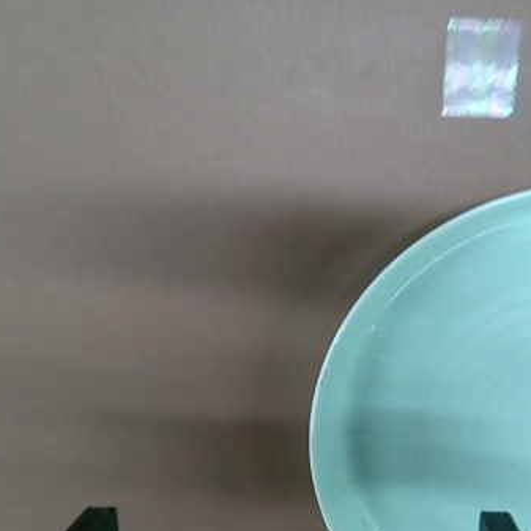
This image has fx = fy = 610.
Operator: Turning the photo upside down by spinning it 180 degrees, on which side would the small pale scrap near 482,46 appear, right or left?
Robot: left
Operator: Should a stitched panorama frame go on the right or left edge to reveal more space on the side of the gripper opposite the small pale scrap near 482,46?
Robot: left
